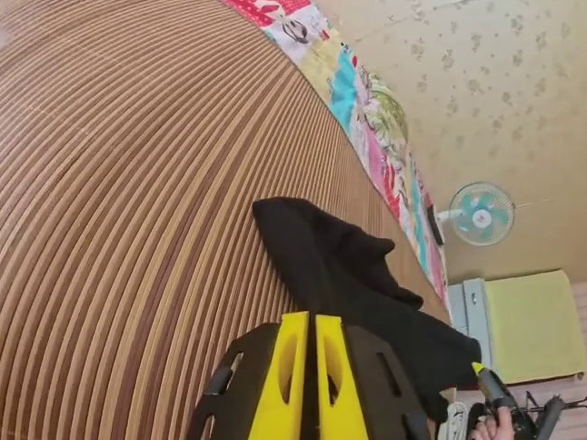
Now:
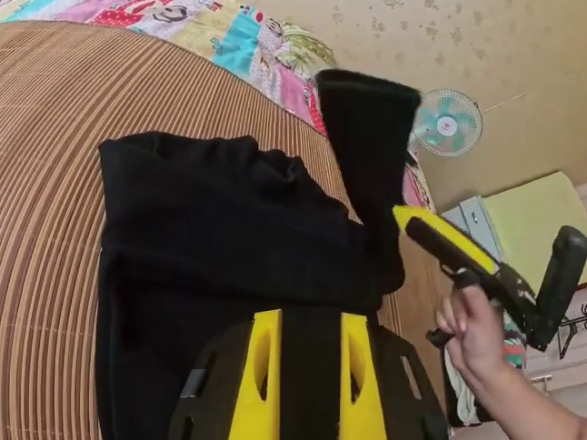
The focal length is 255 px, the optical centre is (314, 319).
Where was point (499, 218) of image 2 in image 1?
[495, 303]
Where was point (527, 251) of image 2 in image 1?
[515, 338]
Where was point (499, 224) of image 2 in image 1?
[494, 308]
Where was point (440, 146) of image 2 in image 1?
[469, 234]
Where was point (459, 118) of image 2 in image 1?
[494, 213]
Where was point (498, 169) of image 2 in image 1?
[508, 259]
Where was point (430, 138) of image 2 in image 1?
[462, 224]
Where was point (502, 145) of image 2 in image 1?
[518, 239]
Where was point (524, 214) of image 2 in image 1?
[520, 304]
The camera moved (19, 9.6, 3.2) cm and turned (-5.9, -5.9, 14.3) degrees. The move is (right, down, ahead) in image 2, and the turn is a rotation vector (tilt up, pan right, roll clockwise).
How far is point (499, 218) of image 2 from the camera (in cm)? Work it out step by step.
Match in image 1: (495, 303)
Lens distortion: too large to triangulate
Depth ≈ 189.4 cm
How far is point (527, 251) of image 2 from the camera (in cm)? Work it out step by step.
Match in image 1: (515, 338)
Lens distortion: too large to triangulate
Depth ≈ 173.9 cm
